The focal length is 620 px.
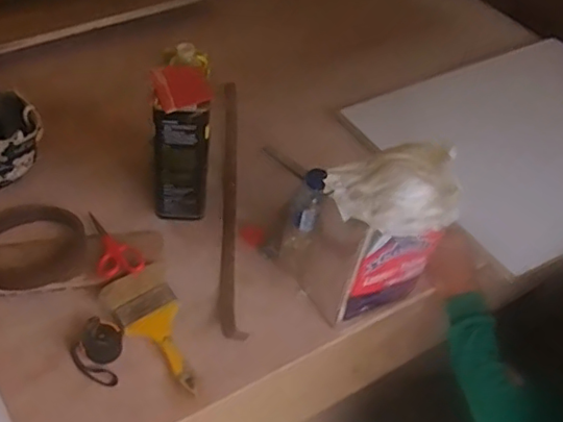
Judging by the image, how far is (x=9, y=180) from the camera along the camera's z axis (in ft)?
3.475

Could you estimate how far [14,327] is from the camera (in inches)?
34.42

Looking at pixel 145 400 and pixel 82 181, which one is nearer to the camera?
pixel 145 400

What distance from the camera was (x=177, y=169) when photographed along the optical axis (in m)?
0.988

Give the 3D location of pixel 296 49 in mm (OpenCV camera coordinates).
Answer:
(30, -367, 1443)

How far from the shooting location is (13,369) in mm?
833

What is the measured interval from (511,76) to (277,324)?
80.3cm

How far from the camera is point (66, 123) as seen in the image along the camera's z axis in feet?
3.944

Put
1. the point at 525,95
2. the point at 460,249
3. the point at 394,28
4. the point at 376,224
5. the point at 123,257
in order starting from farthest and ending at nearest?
the point at 394,28
the point at 525,95
the point at 460,249
the point at 123,257
the point at 376,224

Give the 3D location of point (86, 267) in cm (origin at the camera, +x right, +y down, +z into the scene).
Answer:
(-30.9, 8.9, 94.4)

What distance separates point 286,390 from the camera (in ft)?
3.205

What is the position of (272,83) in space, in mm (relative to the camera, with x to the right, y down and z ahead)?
(-23, -276, 1370)

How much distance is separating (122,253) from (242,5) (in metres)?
0.811

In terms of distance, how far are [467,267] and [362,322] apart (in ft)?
0.710

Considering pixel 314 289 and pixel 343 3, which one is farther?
pixel 343 3

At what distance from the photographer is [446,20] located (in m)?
1.637

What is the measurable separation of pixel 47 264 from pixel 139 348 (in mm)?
213

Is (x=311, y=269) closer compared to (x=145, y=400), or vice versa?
(x=145, y=400)

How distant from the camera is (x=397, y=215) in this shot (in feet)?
2.649

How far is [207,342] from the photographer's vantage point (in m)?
0.905

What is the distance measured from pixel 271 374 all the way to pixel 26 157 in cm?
56.7

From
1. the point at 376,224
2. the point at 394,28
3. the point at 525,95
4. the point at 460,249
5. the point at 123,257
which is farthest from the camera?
the point at 394,28

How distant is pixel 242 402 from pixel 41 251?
0.402 meters
